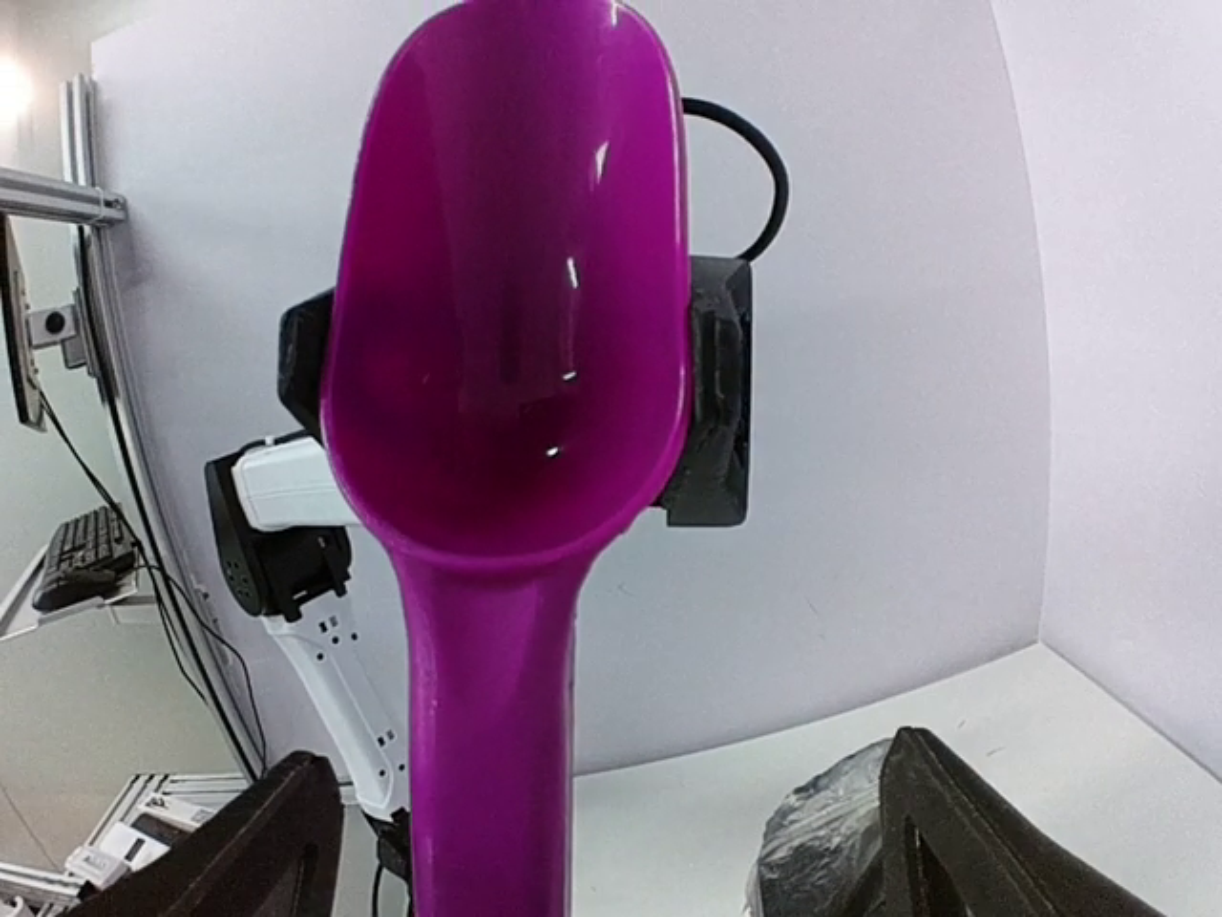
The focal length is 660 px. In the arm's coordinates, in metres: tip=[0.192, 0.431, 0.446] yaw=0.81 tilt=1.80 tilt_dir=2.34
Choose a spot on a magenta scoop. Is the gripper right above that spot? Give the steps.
Magenta scoop: pixel (506, 383)
Going straight down, the gripper lands at: (593, 794)
Offset right in the image ~ -0.004 m
Offset up in the image ~ 0.035 m
Image right, in the arm's axes = (cos(yaw), sin(yaw)) = (cos(0.81), sin(0.81)) = (0.689, 0.724)
Image up, in the arm's axes = (-sin(yaw), cos(yaw)) = (-0.724, 0.689)
Move = offset right * image right + offset up * image up = -0.004 * (0.689, 0.724) + 0.035 * (-0.724, 0.689) = (-0.028, 0.021) m
Goal = tip + move = (0.192, 0.431) + (-0.028, 0.021) = (0.164, 0.452) m
Distance to move = sqrt((-0.028)**2 + 0.021**2) = 0.035 m
Lined up (within 0.02 m)? 0.035 >= 0.02, so no
